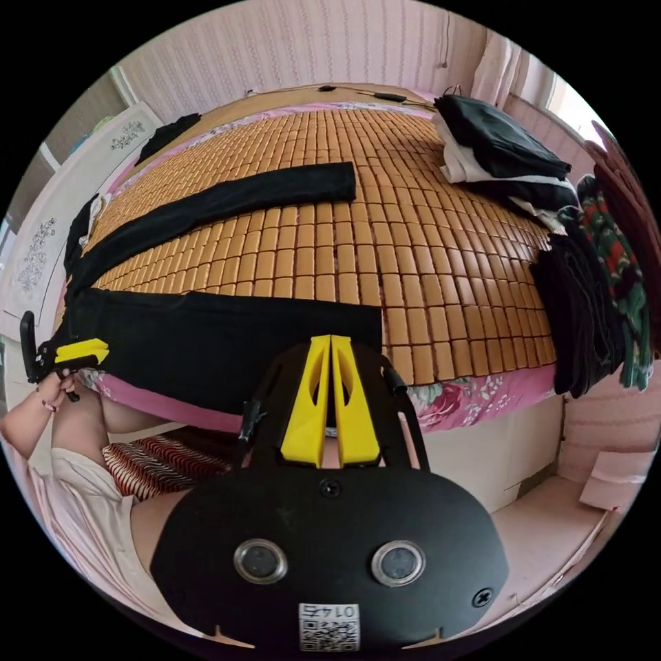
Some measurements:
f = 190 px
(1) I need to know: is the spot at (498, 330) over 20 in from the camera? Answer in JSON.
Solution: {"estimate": false}
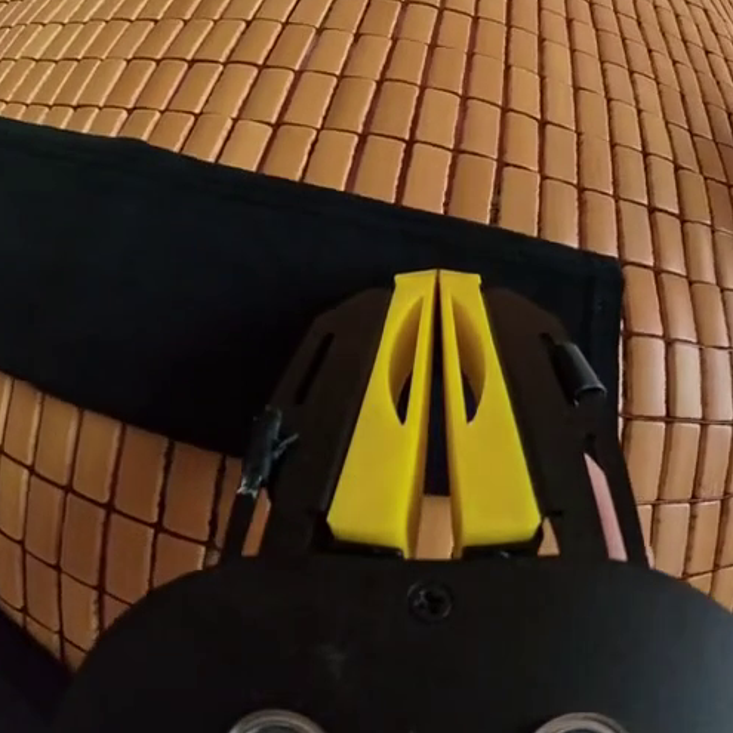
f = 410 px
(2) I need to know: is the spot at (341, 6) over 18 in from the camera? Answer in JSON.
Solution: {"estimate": false}
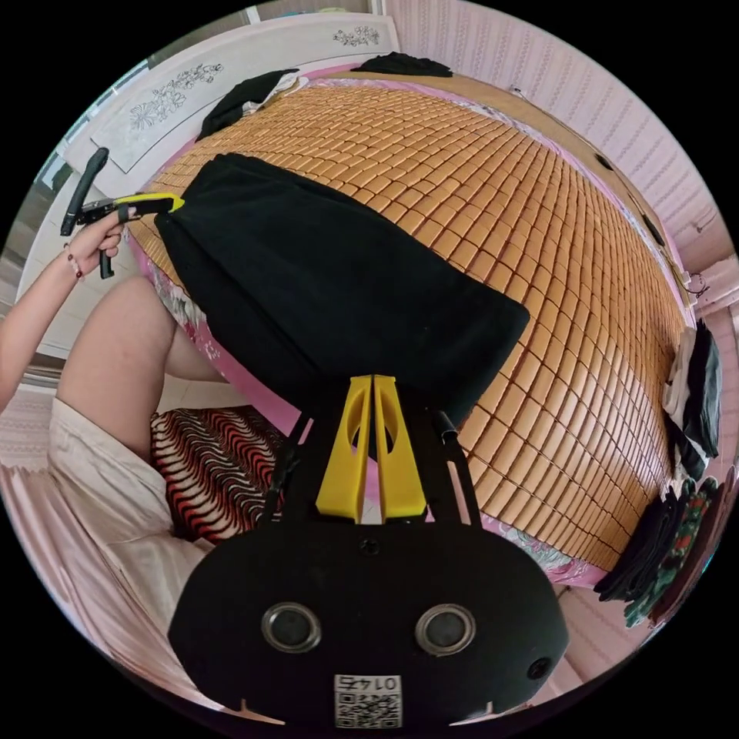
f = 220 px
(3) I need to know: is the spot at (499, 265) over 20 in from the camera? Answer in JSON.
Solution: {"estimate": false}
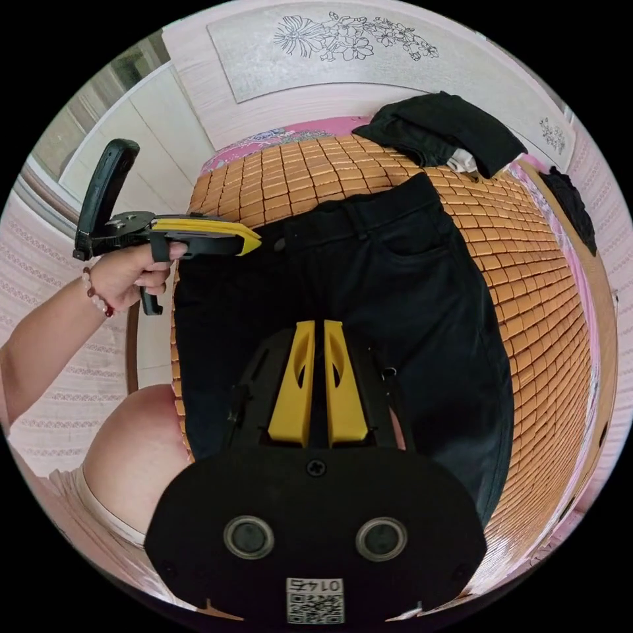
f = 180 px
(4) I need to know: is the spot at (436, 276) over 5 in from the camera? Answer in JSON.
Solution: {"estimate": true}
